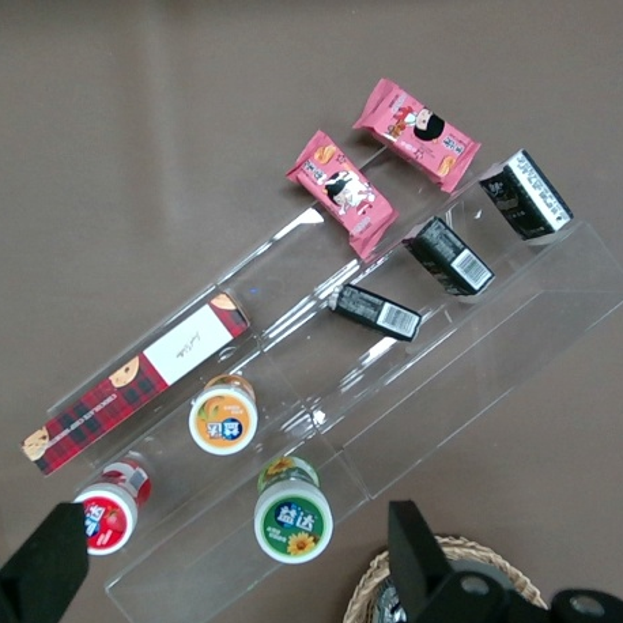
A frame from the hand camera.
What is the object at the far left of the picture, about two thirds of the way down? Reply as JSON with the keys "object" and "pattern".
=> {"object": "long box with cookie pictures", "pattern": "red and black plaid"}
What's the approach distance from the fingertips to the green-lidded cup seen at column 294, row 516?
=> The green-lidded cup seen at column 294, row 516 is 7.7 inches ahead.
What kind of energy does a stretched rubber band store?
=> Elastic potential energy
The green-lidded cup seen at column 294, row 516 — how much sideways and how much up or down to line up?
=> The offset is 0.9 inches right and 4.1 inches down.
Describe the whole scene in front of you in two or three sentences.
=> A clear plastic tray with several compartments lies on a plain grey-brown surface, holding or touching small packaged goods: pink wrapped snacks, dark packets with barcodes, a red plaid box and round-lidded containers. Part of a woven basket shows at the bottom of the view. Dark gripper parts are visible along the bottom edge.
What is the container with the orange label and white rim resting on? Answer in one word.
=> Tray
